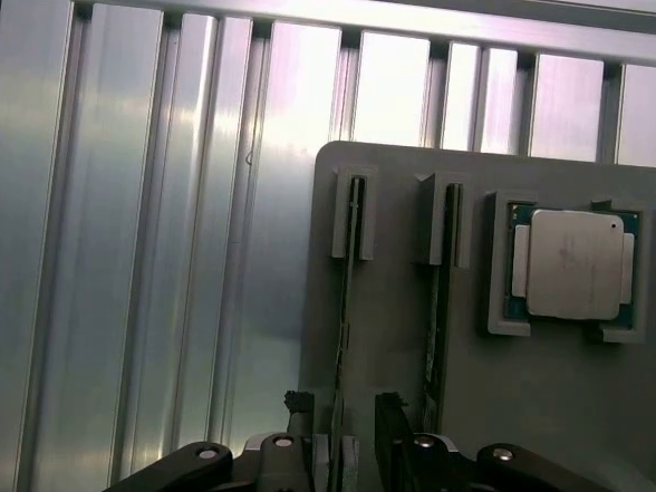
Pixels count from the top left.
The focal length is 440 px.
How far does the CPU at pixel (575, 263) lie from the point of view of this shot? No need to be exact.
17 cm
Say the depth of the ribbed aluminium table at pixel (135, 250). No need to be exact.
19 cm
how far away is the spot at (606, 243) from the camera in this shot
No need to be exact.
18 cm
I'd like the distance from the camera to the gray holder plate at pixel (392, 304). No need to be exact.
18 cm
Estimate the camera's range to the spot at (446, 283). No need to be exact.
16 cm
Tell me the distance from the viewpoint to the ram at pixel (345, 304). No need to be exact.
17 cm
